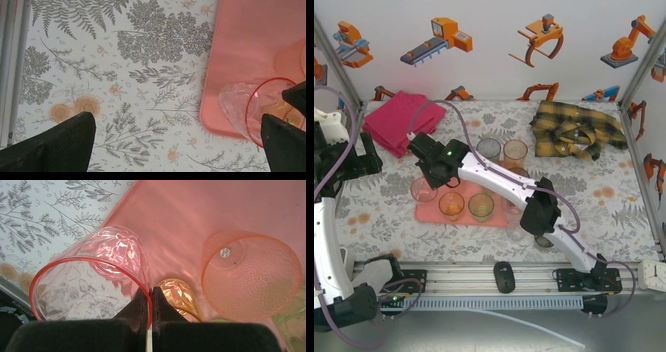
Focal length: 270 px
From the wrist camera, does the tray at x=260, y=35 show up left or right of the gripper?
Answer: right
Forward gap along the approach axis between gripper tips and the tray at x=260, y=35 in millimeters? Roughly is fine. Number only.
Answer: 275
